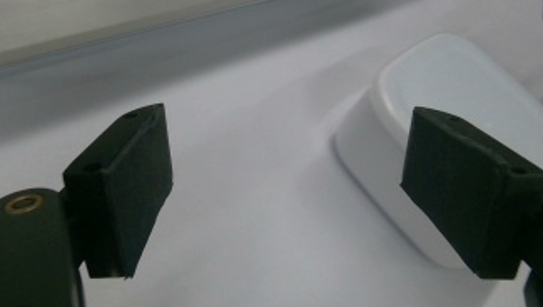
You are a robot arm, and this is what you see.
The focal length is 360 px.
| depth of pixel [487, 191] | 0.079 m |
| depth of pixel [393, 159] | 0.199 m |
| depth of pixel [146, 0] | 0.236 m |
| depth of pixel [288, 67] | 0.268 m |
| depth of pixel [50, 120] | 0.189 m |
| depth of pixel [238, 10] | 0.280 m |
